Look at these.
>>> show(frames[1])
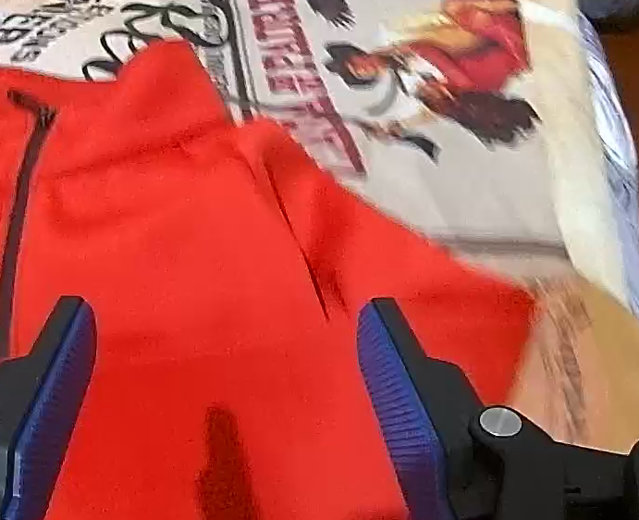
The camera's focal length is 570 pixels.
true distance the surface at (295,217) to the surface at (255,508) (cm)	10.8
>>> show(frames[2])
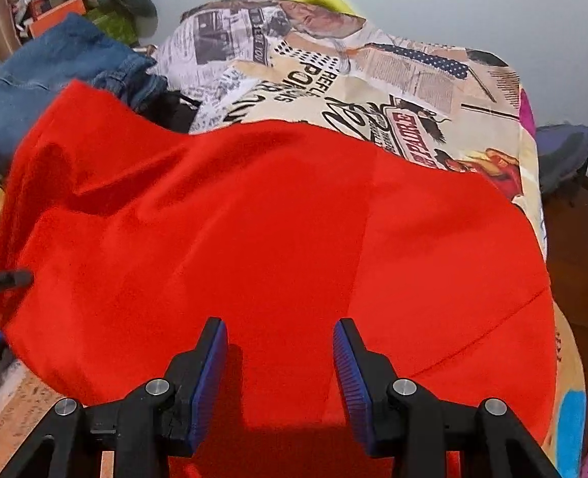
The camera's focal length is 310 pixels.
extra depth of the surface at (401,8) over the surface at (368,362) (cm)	88.5
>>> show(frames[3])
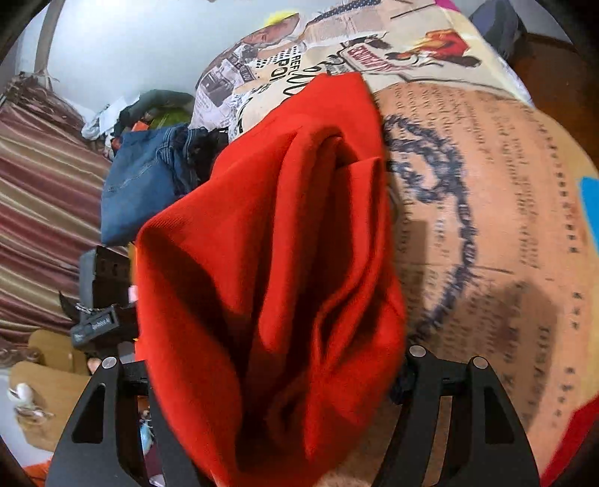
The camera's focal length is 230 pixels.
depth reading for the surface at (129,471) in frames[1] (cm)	19.6
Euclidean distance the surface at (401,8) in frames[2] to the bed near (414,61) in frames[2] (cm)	81.4
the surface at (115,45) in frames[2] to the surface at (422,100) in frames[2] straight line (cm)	49.5
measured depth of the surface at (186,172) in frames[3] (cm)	35.6
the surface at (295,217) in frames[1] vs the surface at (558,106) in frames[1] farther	surface at (558,106) in frames[1]
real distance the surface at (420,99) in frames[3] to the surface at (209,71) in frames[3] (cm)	65.4
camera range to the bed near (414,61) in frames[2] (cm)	48.5
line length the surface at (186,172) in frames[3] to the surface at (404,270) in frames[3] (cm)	37.1
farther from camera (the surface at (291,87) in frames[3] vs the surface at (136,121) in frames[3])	surface at (136,121) in frames[3]
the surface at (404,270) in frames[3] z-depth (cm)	11.2
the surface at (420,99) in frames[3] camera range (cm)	13.1
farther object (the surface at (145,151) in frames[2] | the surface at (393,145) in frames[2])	surface at (393,145) in frames[2]
